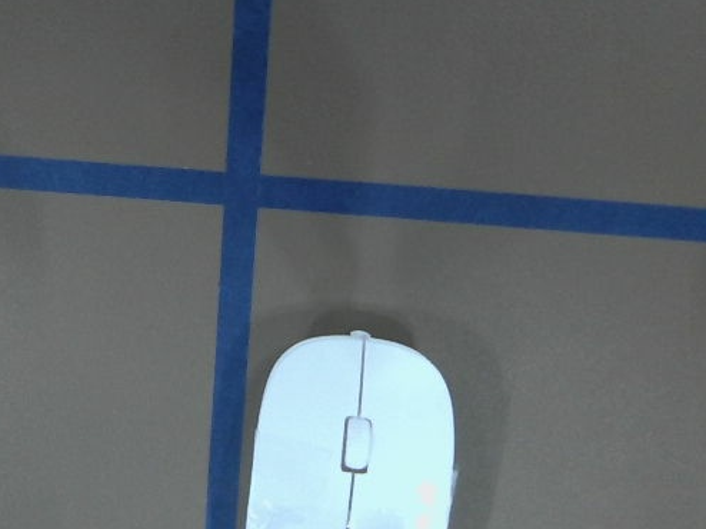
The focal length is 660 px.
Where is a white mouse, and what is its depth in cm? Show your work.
Location: (356, 443)
Opposite edges: (256, 430), (453, 430)
Size in pixels = 453 − 256 = 197 px
True size ≈ 5.5 cm
Distance = focal length × true size / size in pixels = 660 × 5.5 / 197 = 18.4 cm
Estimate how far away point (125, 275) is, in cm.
19.9
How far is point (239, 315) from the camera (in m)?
0.200
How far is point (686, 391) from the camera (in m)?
0.200
